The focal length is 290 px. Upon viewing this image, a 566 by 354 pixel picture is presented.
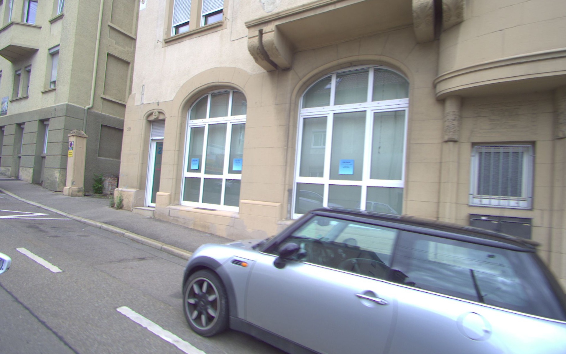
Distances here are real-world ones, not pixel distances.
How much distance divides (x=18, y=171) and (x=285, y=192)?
1605cm

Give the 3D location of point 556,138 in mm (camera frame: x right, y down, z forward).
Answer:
(3865, -633, 4127)

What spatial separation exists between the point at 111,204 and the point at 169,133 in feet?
10.7

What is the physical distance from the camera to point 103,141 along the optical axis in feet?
44.0

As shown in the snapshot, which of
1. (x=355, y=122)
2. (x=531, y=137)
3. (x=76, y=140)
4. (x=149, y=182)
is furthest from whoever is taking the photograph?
(x=76, y=140)

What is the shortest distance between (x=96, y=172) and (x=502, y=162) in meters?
14.6

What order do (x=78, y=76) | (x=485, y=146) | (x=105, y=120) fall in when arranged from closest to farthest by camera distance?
(x=485, y=146)
(x=78, y=76)
(x=105, y=120)

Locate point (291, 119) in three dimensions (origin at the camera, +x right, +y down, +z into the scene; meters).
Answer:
(0.16, -1.40, 6.48)

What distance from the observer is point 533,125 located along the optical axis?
4.31 meters

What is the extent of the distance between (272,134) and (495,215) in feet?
14.6

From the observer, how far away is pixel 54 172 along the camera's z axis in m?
12.1

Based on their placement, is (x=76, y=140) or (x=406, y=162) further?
(x=76, y=140)

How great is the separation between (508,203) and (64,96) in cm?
1546

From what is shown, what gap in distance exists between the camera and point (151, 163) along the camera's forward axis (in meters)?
9.52

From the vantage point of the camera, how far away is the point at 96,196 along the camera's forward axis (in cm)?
1227

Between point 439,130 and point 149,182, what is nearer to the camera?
point 439,130

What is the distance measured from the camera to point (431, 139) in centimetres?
499

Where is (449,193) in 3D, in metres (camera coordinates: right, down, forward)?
(2.65, 0.14, 4.67)

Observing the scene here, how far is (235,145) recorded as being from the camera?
8.01 meters

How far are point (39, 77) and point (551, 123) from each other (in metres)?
18.7

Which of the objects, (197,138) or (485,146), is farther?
(197,138)

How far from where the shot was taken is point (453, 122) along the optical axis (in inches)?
185

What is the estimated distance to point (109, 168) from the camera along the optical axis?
1360cm
